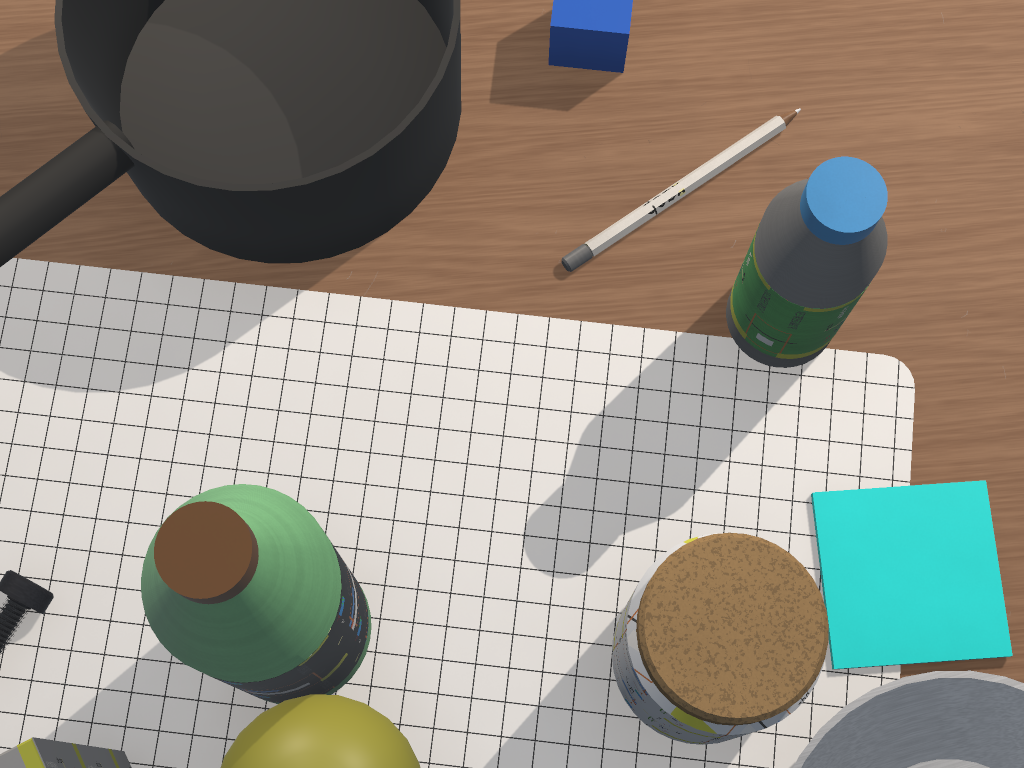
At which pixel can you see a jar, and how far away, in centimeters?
(720, 639), 57.0 centimeters

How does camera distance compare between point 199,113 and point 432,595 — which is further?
point 199,113

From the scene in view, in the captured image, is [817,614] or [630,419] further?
[630,419]

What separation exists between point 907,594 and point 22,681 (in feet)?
1.260

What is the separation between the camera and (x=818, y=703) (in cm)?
67.8

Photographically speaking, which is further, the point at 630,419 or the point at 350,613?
the point at 630,419

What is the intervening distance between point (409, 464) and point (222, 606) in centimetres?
21.1

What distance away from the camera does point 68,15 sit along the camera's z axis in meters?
0.669

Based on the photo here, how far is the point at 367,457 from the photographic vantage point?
706 mm

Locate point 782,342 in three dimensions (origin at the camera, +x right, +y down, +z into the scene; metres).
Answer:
(0.116, -0.018, 0.681)

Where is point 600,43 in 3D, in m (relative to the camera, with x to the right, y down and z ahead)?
(0.041, -0.157, 0.731)

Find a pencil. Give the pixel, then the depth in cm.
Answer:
(676,191), 73.3 cm

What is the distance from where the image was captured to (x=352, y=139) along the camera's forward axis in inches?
29.27

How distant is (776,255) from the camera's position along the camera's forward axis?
2.022ft

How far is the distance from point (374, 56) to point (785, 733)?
36.5 cm

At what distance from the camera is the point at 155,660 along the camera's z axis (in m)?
0.682

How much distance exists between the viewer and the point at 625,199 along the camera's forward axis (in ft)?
2.428

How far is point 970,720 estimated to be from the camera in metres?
0.664

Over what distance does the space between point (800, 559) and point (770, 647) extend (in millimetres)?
131
